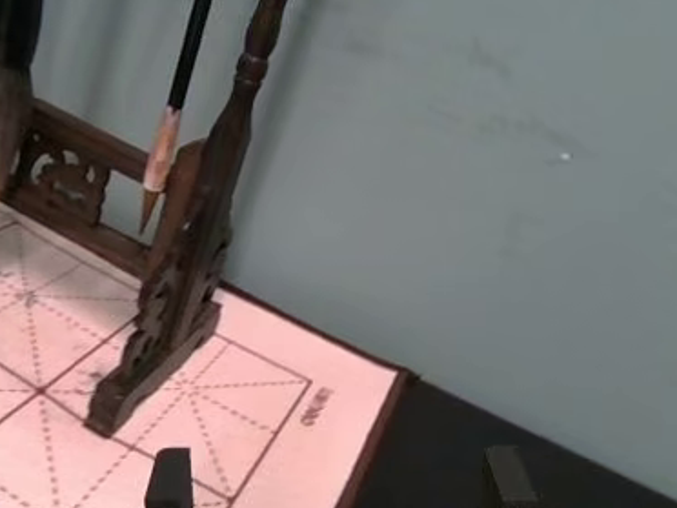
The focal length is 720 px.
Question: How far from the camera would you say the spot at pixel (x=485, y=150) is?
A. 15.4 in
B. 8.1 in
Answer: A

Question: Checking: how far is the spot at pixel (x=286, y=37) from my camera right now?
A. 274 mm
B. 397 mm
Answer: B

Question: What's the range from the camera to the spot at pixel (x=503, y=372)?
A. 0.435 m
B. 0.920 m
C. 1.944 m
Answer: A

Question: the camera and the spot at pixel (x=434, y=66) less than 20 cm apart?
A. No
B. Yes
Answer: A

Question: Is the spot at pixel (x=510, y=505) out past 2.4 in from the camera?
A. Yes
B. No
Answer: A

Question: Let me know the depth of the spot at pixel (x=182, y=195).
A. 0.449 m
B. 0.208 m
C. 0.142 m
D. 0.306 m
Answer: D

